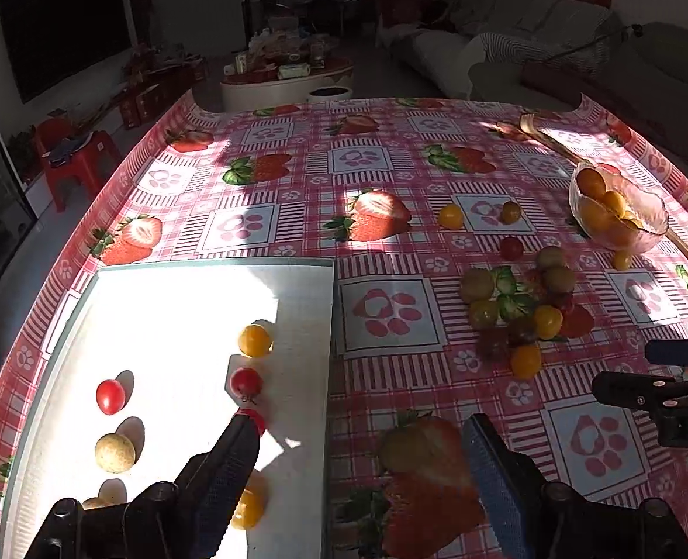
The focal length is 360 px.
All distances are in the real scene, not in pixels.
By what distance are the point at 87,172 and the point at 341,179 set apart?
1836mm

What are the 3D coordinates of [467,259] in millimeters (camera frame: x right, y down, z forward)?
(103, -18, 291)

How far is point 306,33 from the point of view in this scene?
1756mm

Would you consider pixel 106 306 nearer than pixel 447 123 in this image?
Yes

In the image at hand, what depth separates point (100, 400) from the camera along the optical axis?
0.613 ft

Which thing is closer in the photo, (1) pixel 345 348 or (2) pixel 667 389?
(2) pixel 667 389

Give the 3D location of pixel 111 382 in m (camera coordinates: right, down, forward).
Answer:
(-0.155, 0.062, 0.196)

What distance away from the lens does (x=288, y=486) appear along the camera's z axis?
16.8 centimetres

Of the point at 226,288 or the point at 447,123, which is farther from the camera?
the point at 447,123

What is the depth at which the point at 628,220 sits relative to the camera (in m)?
0.279

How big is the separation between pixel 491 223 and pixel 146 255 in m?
0.338

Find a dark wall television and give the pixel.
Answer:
(63, 27)

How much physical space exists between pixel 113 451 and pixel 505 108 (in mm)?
743

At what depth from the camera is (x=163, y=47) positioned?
2989mm

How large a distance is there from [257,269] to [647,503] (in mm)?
249

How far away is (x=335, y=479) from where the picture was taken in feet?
0.568

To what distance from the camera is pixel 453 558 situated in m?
0.136

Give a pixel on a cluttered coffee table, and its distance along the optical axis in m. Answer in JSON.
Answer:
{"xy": [287, 78], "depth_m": 1.530}

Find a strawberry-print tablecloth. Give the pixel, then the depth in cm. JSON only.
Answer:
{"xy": [416, 182], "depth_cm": 38.1}

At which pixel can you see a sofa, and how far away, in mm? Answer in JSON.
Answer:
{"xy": [526, 51], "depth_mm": 1202}

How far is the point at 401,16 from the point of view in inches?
112.60
